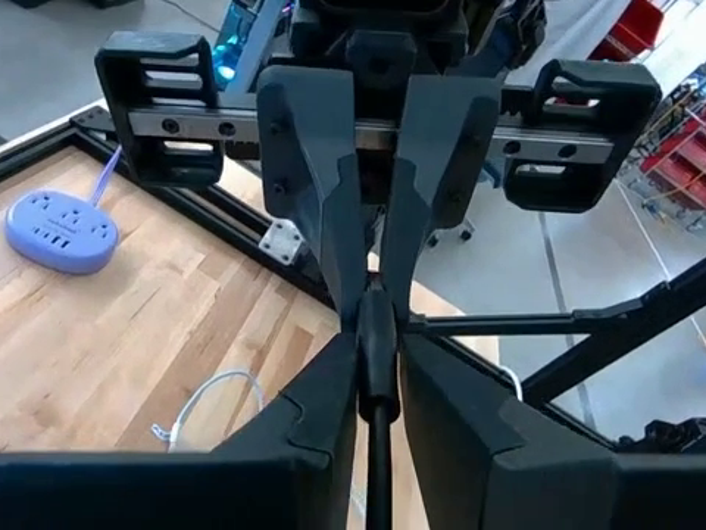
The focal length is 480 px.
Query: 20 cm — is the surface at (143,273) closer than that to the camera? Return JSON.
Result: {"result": false}
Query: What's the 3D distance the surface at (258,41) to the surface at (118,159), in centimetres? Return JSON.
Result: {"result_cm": 173.3}
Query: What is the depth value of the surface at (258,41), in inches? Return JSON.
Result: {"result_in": 83.4}
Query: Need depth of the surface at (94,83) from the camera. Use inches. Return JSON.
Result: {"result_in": 84.6}
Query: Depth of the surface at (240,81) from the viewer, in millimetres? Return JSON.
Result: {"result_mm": 2110}
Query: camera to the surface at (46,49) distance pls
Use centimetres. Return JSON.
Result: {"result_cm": 212.5}
